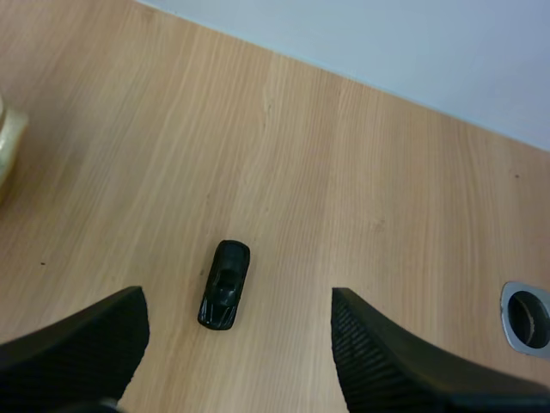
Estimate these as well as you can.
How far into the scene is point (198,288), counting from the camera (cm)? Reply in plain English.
The depth of point (198,288) is 26.2 centimeters.
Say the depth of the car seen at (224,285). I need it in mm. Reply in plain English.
The camera is separated from the car seen at (224,285) by 248 millimeters.
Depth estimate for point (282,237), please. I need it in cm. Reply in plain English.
From the viewpoint of this photo, point (282,237) is 29.5 centimeters away.
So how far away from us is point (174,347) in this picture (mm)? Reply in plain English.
Point (174,347) appears at a camera distance of 244 millimeters.
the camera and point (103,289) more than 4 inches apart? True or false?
True.
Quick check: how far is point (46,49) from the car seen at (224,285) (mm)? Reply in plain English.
The Euclidean distance from point (46,49) to the car seen at (224,285) measures 264 millimeters.
